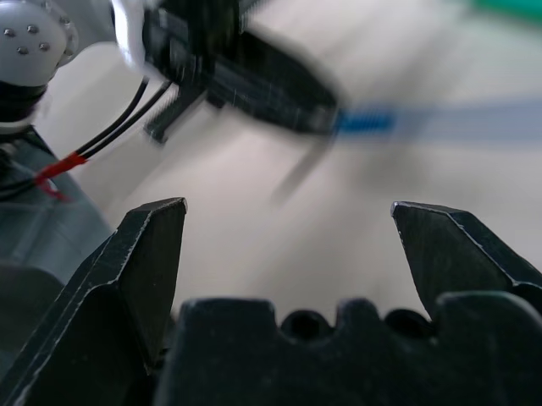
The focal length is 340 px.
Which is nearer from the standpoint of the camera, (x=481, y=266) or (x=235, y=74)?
(x=481, y=266)

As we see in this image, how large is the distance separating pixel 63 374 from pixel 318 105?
119mm

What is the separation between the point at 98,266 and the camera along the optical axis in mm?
61

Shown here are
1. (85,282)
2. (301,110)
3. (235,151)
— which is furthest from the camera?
(235,151)

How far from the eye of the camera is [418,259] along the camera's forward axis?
0.09 meters

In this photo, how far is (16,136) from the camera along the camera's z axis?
0.806 feet

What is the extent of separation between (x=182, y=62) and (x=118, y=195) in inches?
7.85

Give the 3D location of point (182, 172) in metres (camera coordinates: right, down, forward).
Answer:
(-0.072, -0.026, 0.290)

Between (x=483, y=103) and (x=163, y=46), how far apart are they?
18.1 centimetres

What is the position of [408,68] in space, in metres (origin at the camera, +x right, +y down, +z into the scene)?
(0.099, -0.093, 0.232)

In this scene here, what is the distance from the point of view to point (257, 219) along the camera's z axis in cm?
22.9

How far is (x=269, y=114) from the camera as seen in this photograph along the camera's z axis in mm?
143

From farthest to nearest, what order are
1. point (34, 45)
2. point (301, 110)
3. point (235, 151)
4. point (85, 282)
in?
point (235, 151)
point (34, 45)
point (301, 110)
point (85, 282)

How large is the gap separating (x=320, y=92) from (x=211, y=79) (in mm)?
51

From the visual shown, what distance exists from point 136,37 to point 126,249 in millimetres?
133

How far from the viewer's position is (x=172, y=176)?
0.966ft

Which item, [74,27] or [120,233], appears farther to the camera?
[74,27]

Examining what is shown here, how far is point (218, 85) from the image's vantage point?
0.15 m

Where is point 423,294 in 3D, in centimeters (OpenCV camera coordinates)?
(4.1, 2.4, 8.8)

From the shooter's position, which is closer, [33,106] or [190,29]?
[190,29]

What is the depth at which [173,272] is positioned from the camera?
8.7 cm

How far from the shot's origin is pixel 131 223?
7.2 cm

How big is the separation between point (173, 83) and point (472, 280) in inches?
6.10
